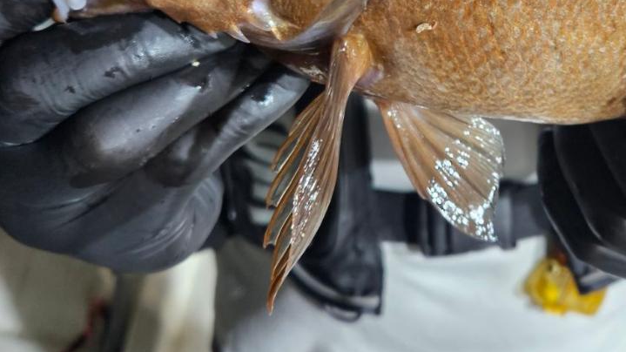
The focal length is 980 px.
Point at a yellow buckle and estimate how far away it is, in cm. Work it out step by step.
Pixel: (559, 289)
Edge pixels: (528, 274), (597, 308)
Apparent size = sqrt((597 - 528)^2 + (308 - 274)^2) = 77 px
Real size ≈ 4.2 cm
Distance from the camera = focal length * real size / apparent size = 980 * 4.2 / 77 = 53.5 cm
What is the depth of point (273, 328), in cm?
54.2
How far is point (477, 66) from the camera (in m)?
0.350
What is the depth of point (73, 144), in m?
0.380
